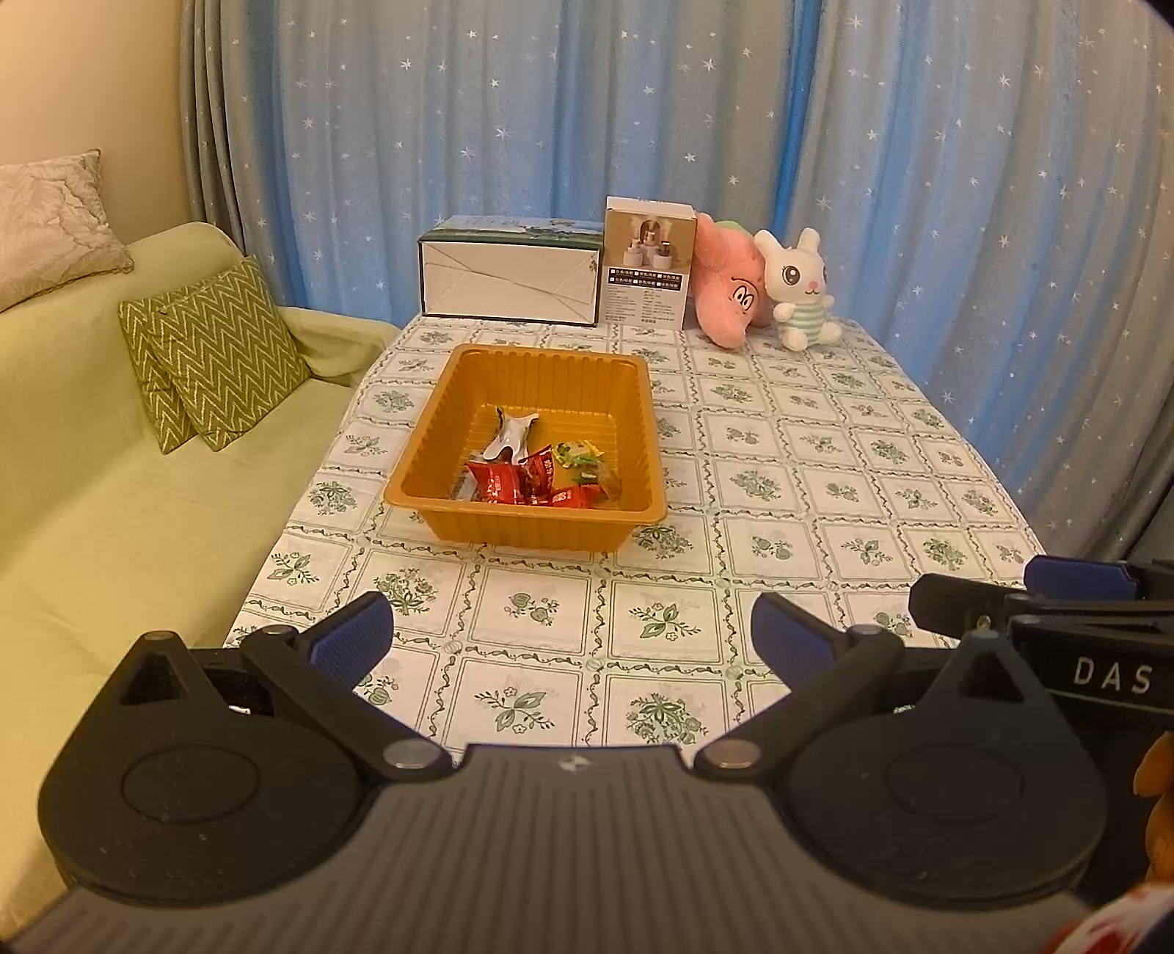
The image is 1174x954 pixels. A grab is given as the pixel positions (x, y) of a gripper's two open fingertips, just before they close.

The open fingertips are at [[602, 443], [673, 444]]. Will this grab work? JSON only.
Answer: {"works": true}

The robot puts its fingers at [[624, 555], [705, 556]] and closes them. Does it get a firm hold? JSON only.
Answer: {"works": false, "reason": "finger_hits_object"}

